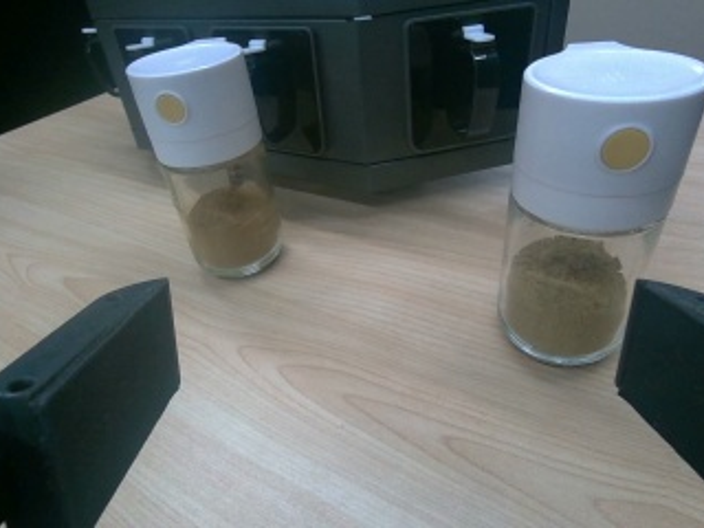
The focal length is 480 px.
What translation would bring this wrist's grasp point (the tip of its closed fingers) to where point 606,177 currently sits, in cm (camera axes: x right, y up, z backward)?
(8.2, 3.8, -5.8)

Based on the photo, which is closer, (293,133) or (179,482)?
(179,482)

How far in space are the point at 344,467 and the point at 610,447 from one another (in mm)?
115

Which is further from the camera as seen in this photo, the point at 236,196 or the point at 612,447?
the point at 236,196

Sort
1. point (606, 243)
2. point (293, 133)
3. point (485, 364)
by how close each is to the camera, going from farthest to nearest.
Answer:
1. point (293, 133)
2. point (485, 364)
3. point (606, 243)

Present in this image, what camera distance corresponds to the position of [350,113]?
32.3 cm

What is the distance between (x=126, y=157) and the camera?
521mm

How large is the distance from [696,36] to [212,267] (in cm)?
167.0

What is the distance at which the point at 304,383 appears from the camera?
0.247 m

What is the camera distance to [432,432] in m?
0.218

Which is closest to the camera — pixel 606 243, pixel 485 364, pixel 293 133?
pixel 606 243

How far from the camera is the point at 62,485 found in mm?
62

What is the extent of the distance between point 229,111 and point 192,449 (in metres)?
0.173

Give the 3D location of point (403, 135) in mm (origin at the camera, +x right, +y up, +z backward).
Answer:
(36, 89, -330)

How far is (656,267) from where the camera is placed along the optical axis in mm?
293

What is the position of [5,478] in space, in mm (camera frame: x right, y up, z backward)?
(-44, -27, -60)

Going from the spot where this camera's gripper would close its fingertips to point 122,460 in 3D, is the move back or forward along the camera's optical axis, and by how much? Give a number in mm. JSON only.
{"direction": "back", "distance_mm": 36}

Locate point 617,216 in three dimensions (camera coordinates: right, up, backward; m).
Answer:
(0.099, 0.018, -0.178)

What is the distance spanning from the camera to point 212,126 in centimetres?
25.7

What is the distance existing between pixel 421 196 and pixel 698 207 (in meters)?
0.198

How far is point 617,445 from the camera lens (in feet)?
0.671

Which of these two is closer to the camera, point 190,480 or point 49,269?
point 190,480

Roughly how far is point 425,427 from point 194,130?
0.630 feet

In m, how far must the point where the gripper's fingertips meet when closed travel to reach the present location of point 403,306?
0.177

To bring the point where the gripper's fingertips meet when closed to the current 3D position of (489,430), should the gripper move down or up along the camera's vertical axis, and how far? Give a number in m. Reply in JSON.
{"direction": "down", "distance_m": 0.069}

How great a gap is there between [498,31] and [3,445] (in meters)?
0.323

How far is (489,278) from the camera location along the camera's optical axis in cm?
30.0
